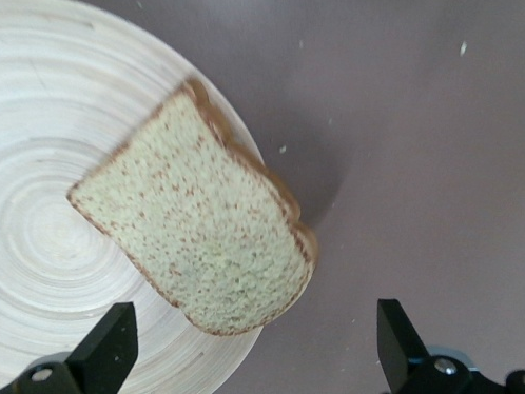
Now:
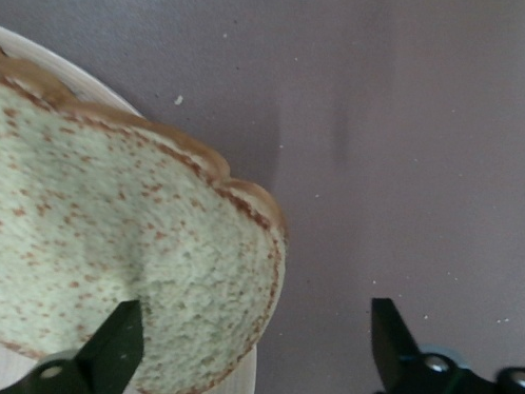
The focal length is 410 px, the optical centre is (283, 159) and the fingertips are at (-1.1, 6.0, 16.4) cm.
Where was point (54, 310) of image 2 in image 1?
[164, 248]
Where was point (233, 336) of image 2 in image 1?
[257, 312]
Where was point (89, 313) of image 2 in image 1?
[182, 259]
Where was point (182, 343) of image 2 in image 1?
[226, 302]
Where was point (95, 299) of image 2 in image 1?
[189, 253]
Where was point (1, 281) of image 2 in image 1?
[145, 219]
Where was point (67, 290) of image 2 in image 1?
[177, 241]
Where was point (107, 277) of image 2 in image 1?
[202, 244]
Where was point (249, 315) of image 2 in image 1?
[272, 305]
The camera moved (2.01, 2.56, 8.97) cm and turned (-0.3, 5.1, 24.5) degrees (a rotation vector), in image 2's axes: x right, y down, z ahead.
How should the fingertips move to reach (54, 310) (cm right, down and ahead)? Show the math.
Match in image 1: (164, 248)
Lens distortion: small
Corrected for the turn = (164, 248) rotated by (0.3, -5.1, -24.5) degrees = (174, 298)
Disparity in x = 174 - 54 = 120 px
Pixels from centre = 174 - 283 = -109 px
Depth = (focal length · move right - pixels from centre · move ahead) / disparity = (410 · 2.01 - (-109) · 8.97) / 120 = (824.1 - (-977.73)) / 120 = 1801.83 / 120 = 15.0 cm
Right of the camera = (x - centre x) · depth / focal length = (54 - 283) · 15.0 / 410 = -8.4 cm
Down from the camera = (y - centre y) · depth / focal length = (310 - 159) · 15.0 / 410 = 5.5 cm
From the fingertips = (right, down, depth) - fingertips = (-8.4, 5.5, 15.0) - (-1.1, 6.0, 16.4) = (-7.3, -0.5, -1.4) cm
Between the fingers? no
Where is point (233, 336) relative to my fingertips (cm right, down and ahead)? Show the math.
Match in image 1: (257, 312)
Lens distortion: small
Corrected for the turn = (257, 312) rotated by (0.3, -5.1, -24.5) degrees = (287, 315)
Disparity in x = 287 - 233 = 54 px
Pixels from centre = 287 - 283 = 4 px
Depth = (focal length · move right - pixels from centre · move ahead) / disparity = (410 · 2.01 - 4 · 8.97) / 54 = (824.1 - 35.88) / 54 = 788.22 / 54 = 14.6 cm
Right of the camera = (x - centre x) · depth / focal length = (233 - 283) · 14.6 / 410 = -1.8 cm
Down from the camera = (y - centre y) · depth / focal length = (336 - 159) · 14.6 / 410 = 6.3 cm
From the fingertips = (right, down, depth) - fingertips = (-1.8, 6.3, 14.6) - (-1.1, 6.0, 16.4) = (-0.7, 0.3, -1.8) cm
Between the fingers? yes
